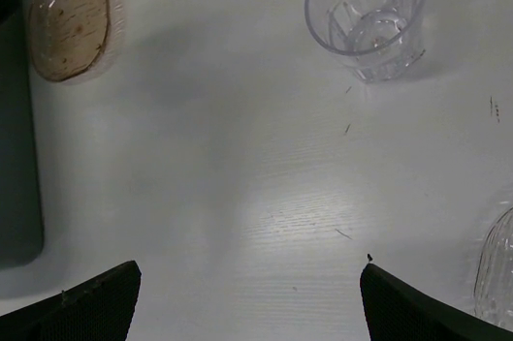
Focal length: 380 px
How far ahead of the fingertips is the cup at pixel [367, 31], measured along the gripper's pointing direction? (in centimeters) Answer in a sentence.
In the pointing direction, the distance still to close between the jaws and the cup at pixel [367, 31] is 27.3 centimetres.

Estimate the left/right move needed to align the gripper with the cup at pixel [367, 31]. (in centimeters) Answer in a sentence.
To line the gripper up with the cup at pixel [367, 31], it needs to move 9.8 centimetres to the right.

